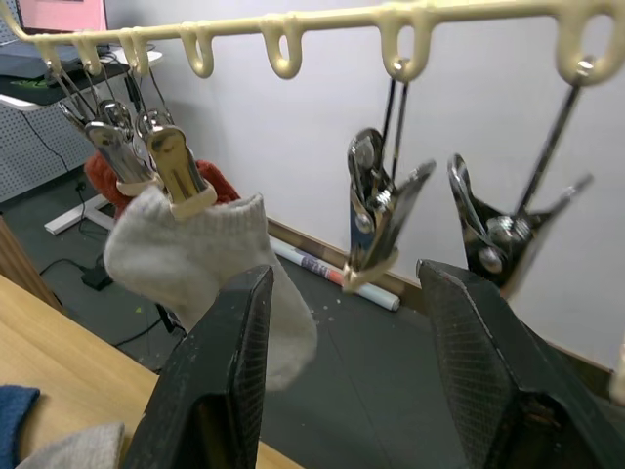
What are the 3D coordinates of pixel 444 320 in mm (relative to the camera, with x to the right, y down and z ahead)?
(30, 20, 86)

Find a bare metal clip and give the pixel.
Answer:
(376,209)

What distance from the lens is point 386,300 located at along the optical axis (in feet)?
3.869

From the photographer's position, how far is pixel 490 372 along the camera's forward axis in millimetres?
65

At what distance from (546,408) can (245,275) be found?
0.065 meters

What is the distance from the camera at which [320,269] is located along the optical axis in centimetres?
128.6

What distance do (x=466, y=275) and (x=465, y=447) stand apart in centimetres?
3.5

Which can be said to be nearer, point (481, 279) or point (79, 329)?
point (481, 279)

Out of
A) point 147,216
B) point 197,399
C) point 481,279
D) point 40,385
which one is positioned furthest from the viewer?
point 40,385

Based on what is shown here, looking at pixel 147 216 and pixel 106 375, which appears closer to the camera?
pixel 147 216

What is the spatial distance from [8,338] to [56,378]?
0.236ft

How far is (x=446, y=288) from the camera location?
0.085 meters

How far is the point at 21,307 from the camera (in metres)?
0.358

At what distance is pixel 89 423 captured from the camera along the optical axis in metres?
0.278

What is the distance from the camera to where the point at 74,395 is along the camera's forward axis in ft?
0.967

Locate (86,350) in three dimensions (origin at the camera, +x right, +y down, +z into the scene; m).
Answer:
(-0.194, 0.101, 0.324)

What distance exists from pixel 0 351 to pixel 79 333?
0.063 m

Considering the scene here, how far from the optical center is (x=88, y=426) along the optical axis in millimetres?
276
